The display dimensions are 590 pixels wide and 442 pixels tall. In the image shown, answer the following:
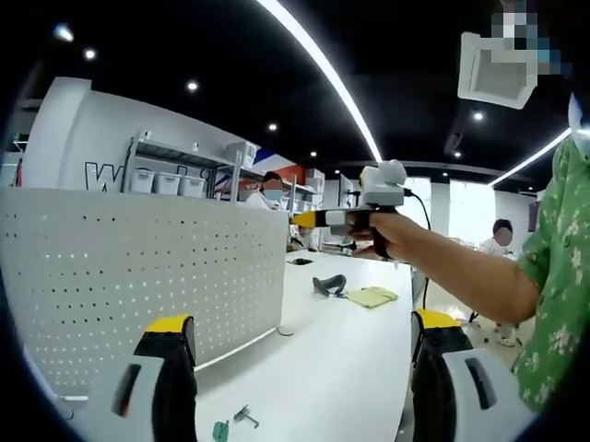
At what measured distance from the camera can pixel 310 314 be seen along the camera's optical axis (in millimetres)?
683

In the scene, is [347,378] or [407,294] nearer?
[347,378]

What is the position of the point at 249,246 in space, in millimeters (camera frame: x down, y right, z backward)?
(48, -116, -439)

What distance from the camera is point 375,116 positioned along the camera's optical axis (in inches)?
108.83

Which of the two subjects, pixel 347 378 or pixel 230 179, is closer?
pixel 347 378

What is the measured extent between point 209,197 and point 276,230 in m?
2.771

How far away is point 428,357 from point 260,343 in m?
0.522

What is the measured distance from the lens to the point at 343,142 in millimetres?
4069

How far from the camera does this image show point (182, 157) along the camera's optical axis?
81.70 inches

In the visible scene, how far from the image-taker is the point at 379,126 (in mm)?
3091

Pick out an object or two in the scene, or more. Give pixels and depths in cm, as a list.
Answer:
- white table (350, 368): 37.2 cm

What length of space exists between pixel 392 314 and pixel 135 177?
7.749ft

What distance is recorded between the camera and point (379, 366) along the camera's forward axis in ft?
1.213

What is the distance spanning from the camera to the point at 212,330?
1.151 feet

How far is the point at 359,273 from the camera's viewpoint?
131.9 centimetres

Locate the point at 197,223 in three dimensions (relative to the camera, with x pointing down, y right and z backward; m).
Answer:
(-0.004, -0.185, -0.320)

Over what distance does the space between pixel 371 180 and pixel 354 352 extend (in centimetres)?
45.3

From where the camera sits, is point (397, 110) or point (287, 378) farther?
point (397, 110)
